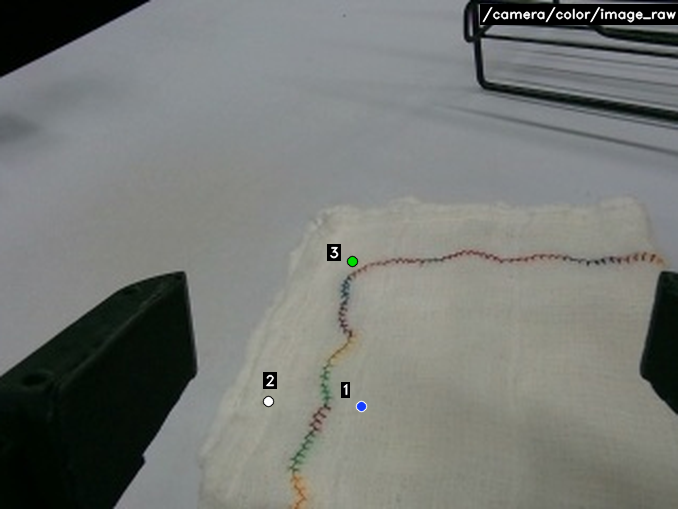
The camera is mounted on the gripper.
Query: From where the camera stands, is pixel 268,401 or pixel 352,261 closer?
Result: pixel 268,401
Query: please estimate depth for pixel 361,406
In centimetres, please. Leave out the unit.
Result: 15.9
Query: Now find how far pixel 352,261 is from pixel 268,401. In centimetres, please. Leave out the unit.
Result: 7.0
